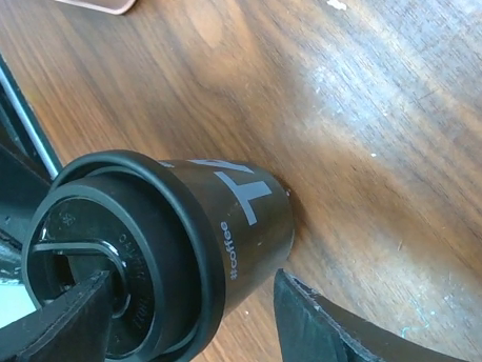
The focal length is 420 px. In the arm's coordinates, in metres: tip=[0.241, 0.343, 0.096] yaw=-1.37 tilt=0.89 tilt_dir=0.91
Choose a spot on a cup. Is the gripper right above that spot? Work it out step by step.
Cup: pixel (246, 221)
Spot straight below the gripper: (193, 277)
Gap right in the image ≈ 0.005 m
Gap up in the image ≈ 0.016 m
Image right, in the arm's axes = (cos(yaw), sin(yaw)) = (cos(-1.37), sin(-1.37)) = (0.199, -0.980)
Image up, in the arm's axes = (-sin(yaw), cos(yaw)) = (0.980, 0.199)
Move = gap right · image right + gap up · image up = 0.005 · (0.199, -0.980) + 0.016 · (0.980, 0.199) = (0.017, -0.002) m
Target = tip + move = (0.241, 0.343) + (0.017, -0.002) = (0.258, 0.341) m
Distance to move = √(0.017² + (-0.002)²) = 0.017 m
Lined up (within 0.02 m)? 0.017 < 0.02, so yes
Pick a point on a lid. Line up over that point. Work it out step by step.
Lid: pixel (158, 274)
Spot straight below the gripper: (193, 277)
Gap right in the image ≈ 0.004 m
Gap up in the image ≈ 0.008 m
Image right, in the arm's axes = (cos(yaw), sin(yaw)) = (cos(-1.37), sin(-1.37)) = (0.199, -0.980)
Image up, in the arm's axes = (-sin(yaw), cos(yaw)) = (0.980, 0.199)
Move = gap right · image right + gap up · image up = 0.004 · (0.199, -0.980) + 0.008 · (0.980, 0.199) = (0.009, -0.002) m
Target = tip + move = (0.241, 0.343) + (0.009, -0.002) = (0.250, 0.341) m
Distance to move = √(0.009² + (-0.002)²) = 0.009 m
Lined up before moving (within 0.02 m)? 0.009 < 0.02, so yes
